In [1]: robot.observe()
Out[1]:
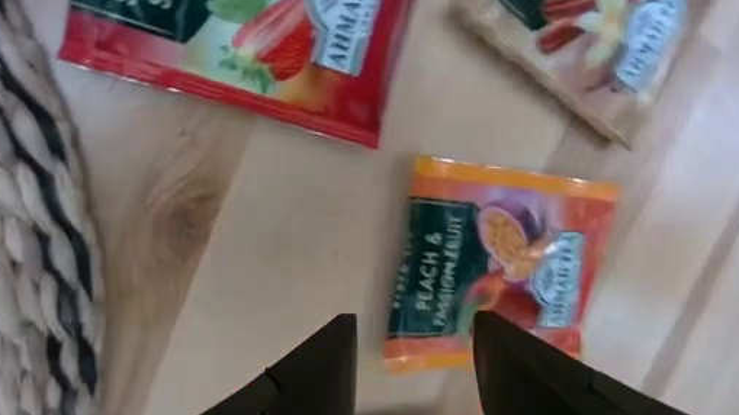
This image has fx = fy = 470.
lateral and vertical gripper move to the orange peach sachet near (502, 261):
0.03m to the right, 0.00m up.
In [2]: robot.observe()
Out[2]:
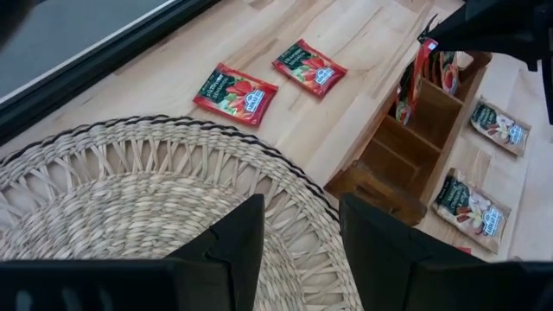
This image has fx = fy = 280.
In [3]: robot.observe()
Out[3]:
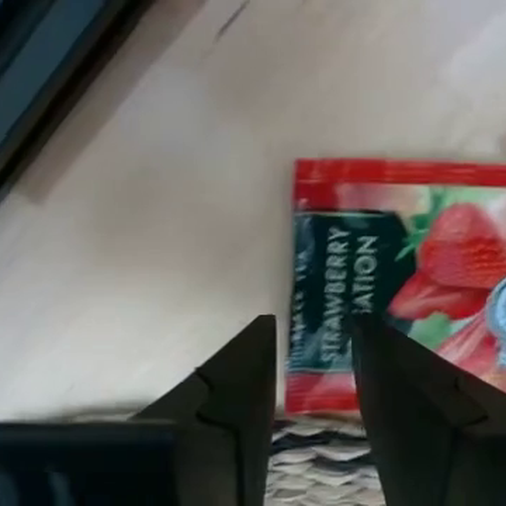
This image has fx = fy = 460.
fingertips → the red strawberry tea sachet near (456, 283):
0.04m.
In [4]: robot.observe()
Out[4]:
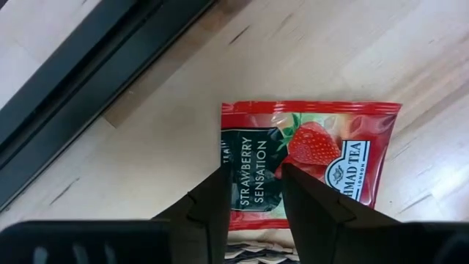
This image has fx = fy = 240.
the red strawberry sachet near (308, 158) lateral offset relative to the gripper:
0.02m to the right.
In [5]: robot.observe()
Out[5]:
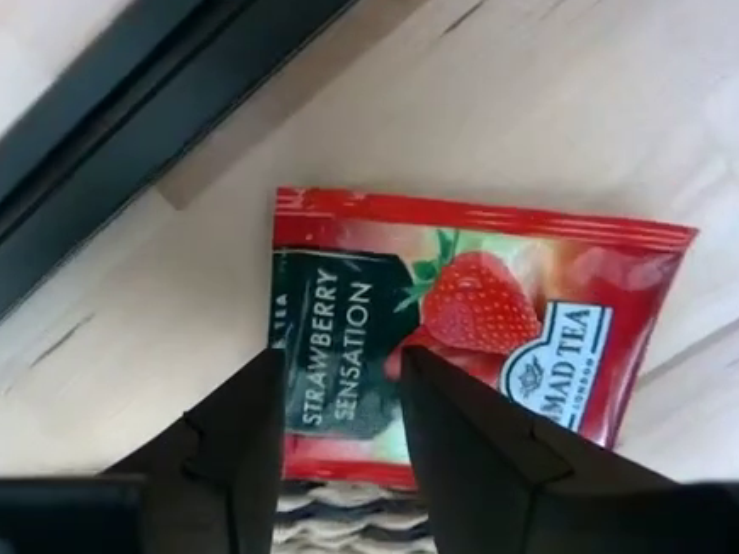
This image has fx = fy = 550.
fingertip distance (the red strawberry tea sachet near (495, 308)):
0.03m.
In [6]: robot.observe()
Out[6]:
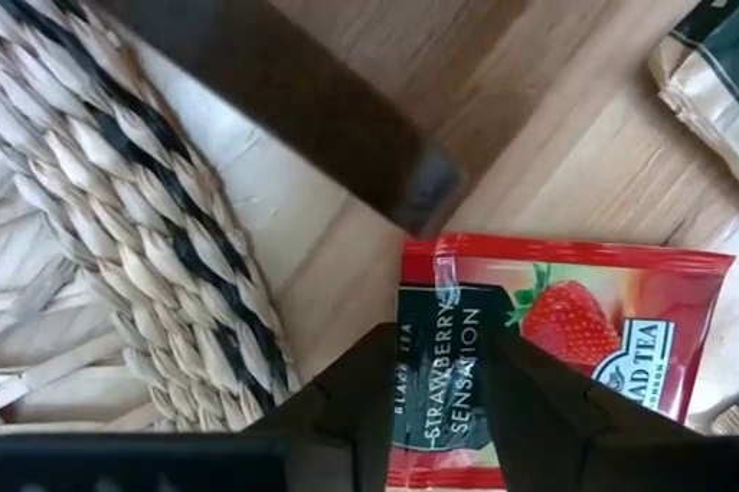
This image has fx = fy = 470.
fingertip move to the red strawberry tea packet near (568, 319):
0.03m to the right, 0.01m up, 0.01m back.
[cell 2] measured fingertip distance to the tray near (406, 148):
0.22m.
